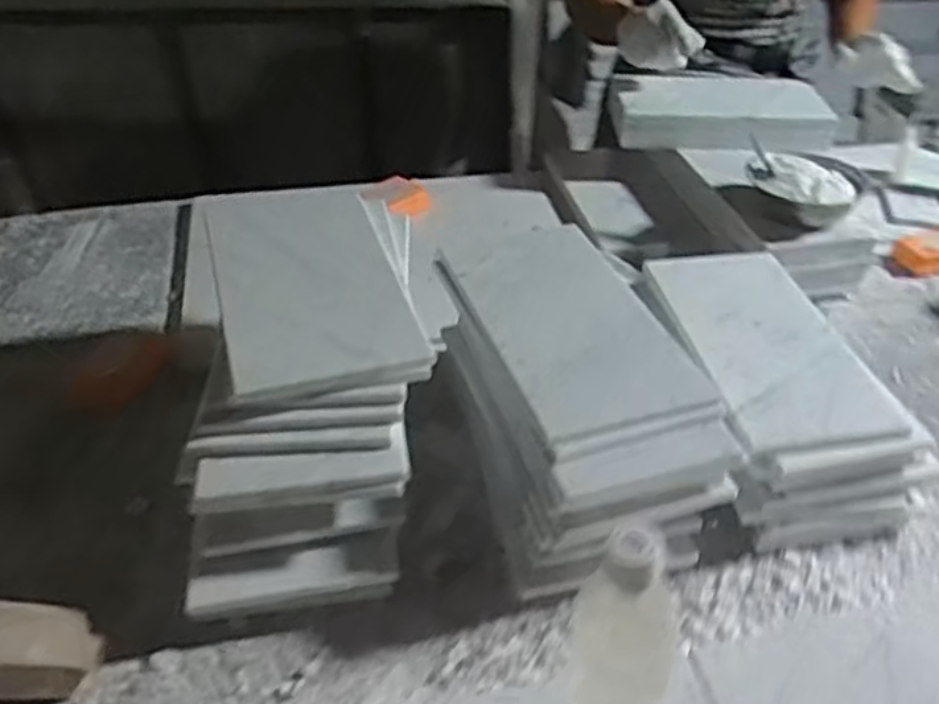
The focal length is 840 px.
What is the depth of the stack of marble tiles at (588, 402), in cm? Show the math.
Edge pixels: (567, 225), (672, 569)
Actual span ≈ 32.4 cm
Apparent span = √((672 - 567)² + (569 - 225)²) = 360 px
Depth = focal length · actual span / apparent span = 840 · 32.4 / 360 = 75.6 cm
